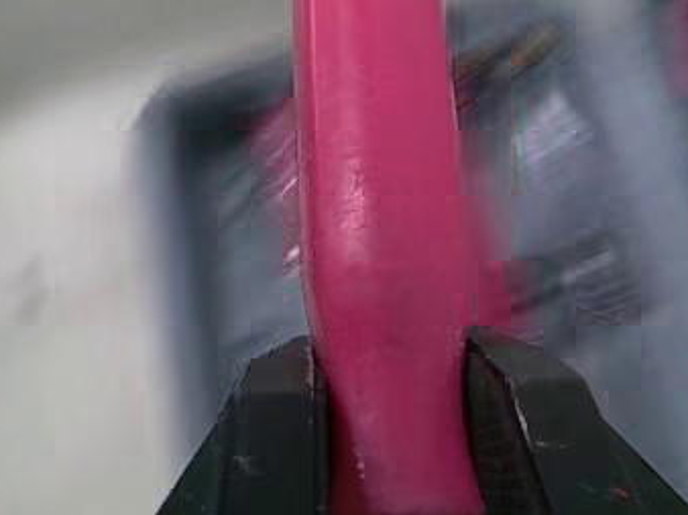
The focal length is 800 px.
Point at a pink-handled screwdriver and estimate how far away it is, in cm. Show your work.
Location: (367, 153)
Edges: (313, 338), (466, 328)
Size in pixels = sqrt((466 - 313)^2 + (338 - 328)^2) = 153 px
Physical size ≈ 1.8 cm
Depth = focal length * physical size / size in pixels = 800 * 1.8 / 153 = 9.4 cm
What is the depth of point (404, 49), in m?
0.10
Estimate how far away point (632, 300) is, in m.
0.18
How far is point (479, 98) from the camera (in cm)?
20.3
